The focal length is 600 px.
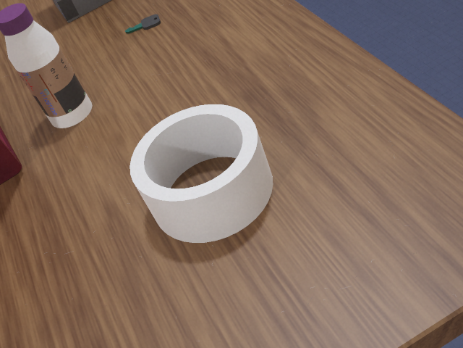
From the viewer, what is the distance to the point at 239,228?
17.24 inches

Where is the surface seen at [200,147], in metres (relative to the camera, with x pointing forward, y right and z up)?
(0.491, -0.025, 0.022)

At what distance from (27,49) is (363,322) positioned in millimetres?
366

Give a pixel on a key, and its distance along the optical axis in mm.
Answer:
[145, 24], 678 mm

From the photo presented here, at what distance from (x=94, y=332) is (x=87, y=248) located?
0.256 ft

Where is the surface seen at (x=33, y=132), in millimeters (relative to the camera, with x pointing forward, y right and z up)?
(600, -197, 41)

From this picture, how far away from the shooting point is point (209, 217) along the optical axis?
0.421m

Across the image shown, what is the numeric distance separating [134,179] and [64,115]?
0.588 feet

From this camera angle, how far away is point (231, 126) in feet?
1.512

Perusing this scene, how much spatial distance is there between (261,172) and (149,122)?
16.4 centimetres

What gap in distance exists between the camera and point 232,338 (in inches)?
14.99

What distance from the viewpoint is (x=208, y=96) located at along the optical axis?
0.559m

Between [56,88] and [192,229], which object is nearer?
[192,229]

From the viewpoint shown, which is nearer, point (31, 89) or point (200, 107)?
point (200, 107)

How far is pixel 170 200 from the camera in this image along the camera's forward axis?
1.349ft

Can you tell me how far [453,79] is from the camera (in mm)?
1757

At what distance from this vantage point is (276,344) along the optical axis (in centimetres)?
37.0

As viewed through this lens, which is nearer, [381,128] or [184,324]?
[184,324]
